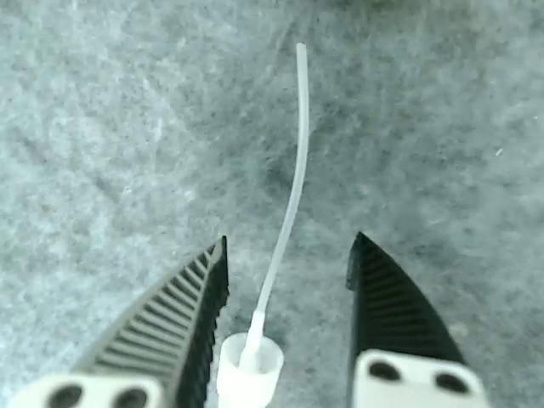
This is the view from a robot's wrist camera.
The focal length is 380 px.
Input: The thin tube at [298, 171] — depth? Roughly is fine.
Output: 0.14 m
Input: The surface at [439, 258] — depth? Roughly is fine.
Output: 0.14 m
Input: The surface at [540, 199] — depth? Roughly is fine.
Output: 0.14 m
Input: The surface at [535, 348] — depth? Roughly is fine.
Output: 0.15 m
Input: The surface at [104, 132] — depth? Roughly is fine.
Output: 0.14 m
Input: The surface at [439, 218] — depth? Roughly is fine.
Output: 0.14 m
